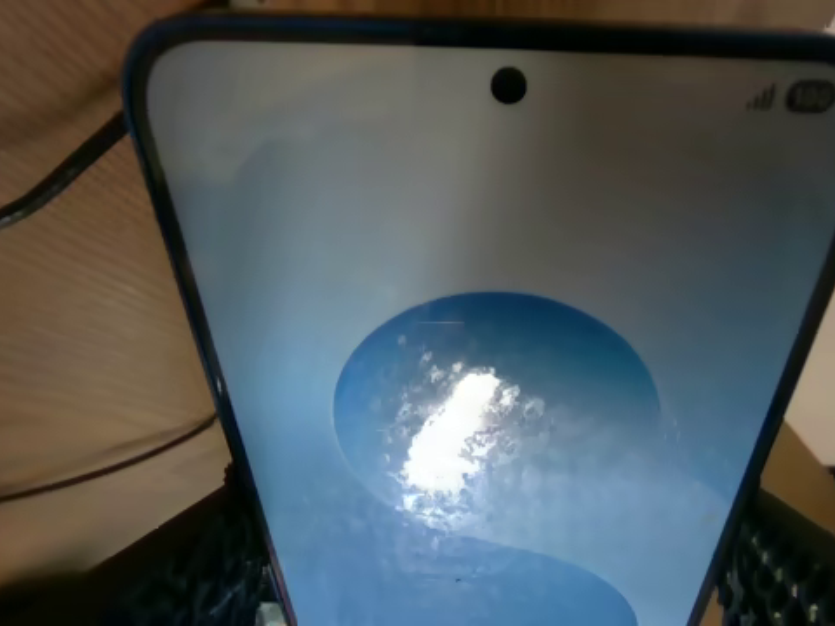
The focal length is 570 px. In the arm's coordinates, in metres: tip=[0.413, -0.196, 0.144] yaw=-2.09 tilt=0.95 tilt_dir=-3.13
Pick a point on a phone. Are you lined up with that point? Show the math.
Phone: pixel (510, 219)
Going straight down, the gripper lands at: (491, 513)
Gap right in the image ≈ 0.020 m
Gap up in the image ≈ 0.044 m
Image right, in the arm's axes = (cos(yaw), sin(yaw)) = (cos(-2.09), sin(-2.09)) = (-0.496, -0.868)
Image up, in the arm's axes = (-sin(yaw), cos(yaw)) = (0.868, -0.496)
Move = gap right × image right + gap up × image up = 0.020 × (-0.496, -0.868) + 0.044 × (0.868, -0.496) = (0.028, -0.039) m
Target = tip + move = (0.413, -0.196) + (0.028, -0.039) = (0.441, -0.235) m
Distance to move = √(0.028² + (-0.039)²) = 0.048 m
Lined up (within 0.02 m)? 0.048 ≥ 0.02, so no
